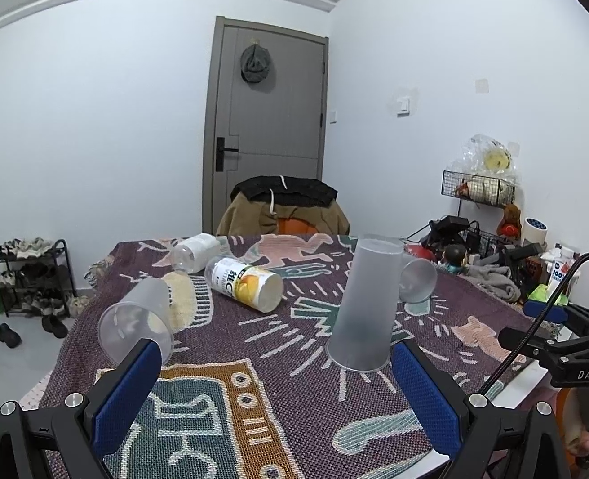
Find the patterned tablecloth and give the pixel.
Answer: <228, 419>
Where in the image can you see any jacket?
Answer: <286, 212>
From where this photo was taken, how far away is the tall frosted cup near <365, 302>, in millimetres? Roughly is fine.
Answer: 288
